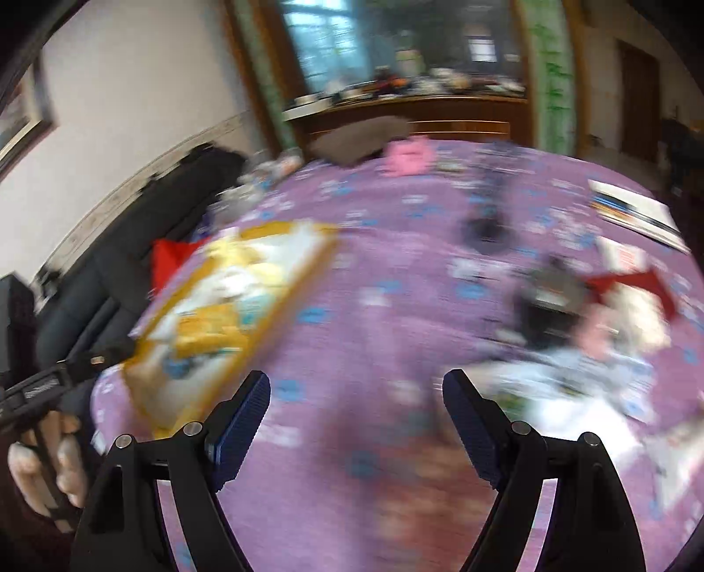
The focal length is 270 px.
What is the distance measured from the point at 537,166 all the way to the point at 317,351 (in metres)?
0.568

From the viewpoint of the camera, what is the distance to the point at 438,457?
165 millimetres

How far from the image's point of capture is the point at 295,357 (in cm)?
25.6

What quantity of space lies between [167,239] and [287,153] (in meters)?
0.701

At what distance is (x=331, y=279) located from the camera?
1.026 ft

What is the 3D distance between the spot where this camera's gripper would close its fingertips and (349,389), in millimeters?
98

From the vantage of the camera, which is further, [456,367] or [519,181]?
[519,181]

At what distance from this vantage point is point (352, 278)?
31.0 cm

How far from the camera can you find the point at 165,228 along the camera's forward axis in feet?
3.285

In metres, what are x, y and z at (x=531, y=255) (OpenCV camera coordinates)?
(0.214, -0.057, 0.277)

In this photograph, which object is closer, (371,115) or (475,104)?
(475,104)

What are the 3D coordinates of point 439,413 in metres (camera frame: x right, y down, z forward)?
(0.065, 0.084, 0.188)

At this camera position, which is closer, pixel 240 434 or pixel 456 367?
pixel 240 434

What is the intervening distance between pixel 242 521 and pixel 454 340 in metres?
0.237

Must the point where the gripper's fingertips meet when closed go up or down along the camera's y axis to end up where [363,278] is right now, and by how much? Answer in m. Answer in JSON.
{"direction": "up", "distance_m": 0.064}

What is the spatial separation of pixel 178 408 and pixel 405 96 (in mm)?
1268

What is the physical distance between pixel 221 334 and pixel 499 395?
252 millimetres

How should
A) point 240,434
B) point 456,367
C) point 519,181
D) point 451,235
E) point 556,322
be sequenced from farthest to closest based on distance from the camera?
1. point 519,181
2. point 451,235
3. point 456,367
4. point 556,322
5. point 240,434

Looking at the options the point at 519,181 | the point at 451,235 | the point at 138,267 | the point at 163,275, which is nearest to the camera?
the point at 451,235

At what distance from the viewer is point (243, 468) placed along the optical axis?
0.183 metres

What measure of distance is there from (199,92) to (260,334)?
1799 millimetres

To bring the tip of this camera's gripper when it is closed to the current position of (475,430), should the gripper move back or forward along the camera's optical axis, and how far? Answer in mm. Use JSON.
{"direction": "back", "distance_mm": 53}

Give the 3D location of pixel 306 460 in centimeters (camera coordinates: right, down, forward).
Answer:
(-3.7, 12.1, 18.4)

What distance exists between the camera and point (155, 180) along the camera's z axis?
3.331 feet

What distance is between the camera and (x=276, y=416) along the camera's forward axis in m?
0.215

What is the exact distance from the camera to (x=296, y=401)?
221 millimetres

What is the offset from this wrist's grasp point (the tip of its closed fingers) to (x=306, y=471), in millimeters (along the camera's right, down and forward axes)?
(-38, 91, 47)
